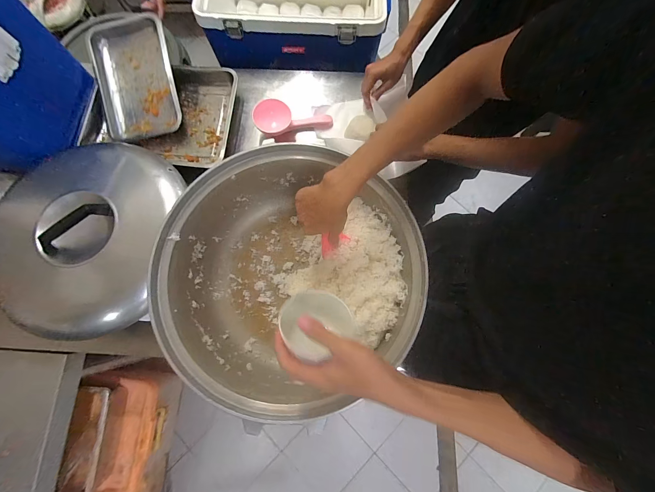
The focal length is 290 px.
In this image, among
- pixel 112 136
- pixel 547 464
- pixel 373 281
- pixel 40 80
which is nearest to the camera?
pixel 547 464

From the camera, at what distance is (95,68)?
0.756 m

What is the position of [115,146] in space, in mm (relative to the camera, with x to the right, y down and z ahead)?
(-510, -240, 689)

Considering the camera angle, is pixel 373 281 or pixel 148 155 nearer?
pixel 373 281

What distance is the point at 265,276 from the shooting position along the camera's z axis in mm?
668

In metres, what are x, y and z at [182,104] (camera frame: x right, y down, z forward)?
(-0.401, -0.391, 0.789)

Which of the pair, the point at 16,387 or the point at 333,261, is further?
the point at 16,387

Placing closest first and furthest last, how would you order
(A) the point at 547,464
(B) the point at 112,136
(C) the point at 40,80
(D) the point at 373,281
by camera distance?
(A) the point at 547,464, (D) the point at 373,281, (C) the point at 40,80, (B) the point at 112,136

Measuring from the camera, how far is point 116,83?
30.35 inches

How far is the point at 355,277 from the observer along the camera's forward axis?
0.562 m

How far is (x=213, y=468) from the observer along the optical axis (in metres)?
1.403

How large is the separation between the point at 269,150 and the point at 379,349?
0.424 m

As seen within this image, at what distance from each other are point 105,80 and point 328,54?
2.013 feet

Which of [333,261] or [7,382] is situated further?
[7,382]

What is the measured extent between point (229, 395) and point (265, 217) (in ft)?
1.281

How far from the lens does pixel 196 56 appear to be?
1706 millimetres

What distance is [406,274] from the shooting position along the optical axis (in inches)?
21.31

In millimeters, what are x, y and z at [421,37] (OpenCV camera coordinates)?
(215, -479, 656)

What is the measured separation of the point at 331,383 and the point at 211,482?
155.5 centimetres

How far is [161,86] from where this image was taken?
2.529 feet

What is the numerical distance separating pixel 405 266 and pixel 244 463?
4.972ft

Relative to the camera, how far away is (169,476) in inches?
50.74

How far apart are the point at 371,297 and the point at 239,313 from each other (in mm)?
315
